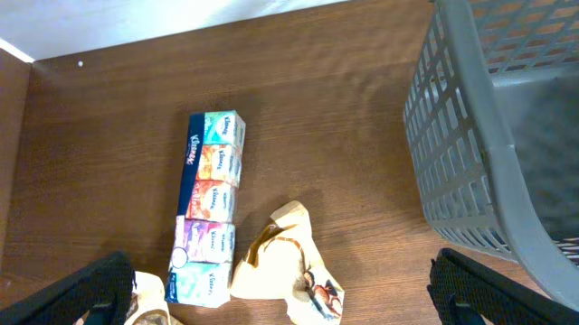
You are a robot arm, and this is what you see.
distance, fingertips to the multicolour tissue pack near x=202, y=255: 31.8 cm
the beige snack wrapper near x=282, y=272 up/down offset (gripper frame): 22.6 cm down
the beige snack wrapper near x=282, y=272 lateral displacement from the jaws: 1.0 cm left
sensor-to-beige snack wrapper near x=282, y=272 distance: 38.5 cm
